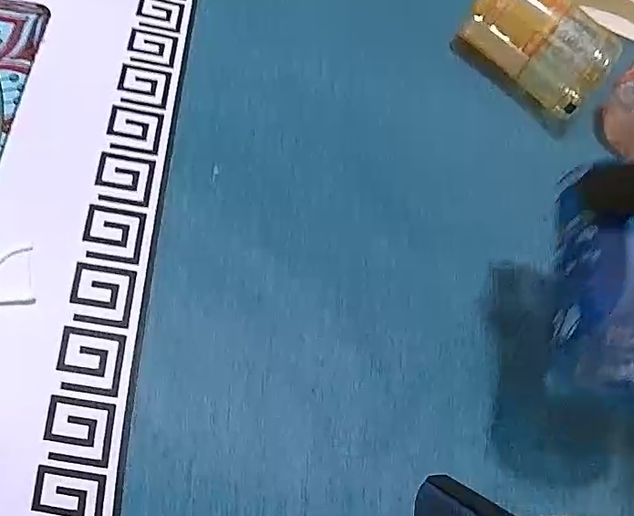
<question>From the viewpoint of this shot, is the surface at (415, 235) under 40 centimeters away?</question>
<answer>Yes</answer>
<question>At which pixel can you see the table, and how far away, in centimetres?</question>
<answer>(301, 205), 27.9 centimeters</answer>
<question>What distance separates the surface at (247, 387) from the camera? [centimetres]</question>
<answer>23.3 centimeters</answer>
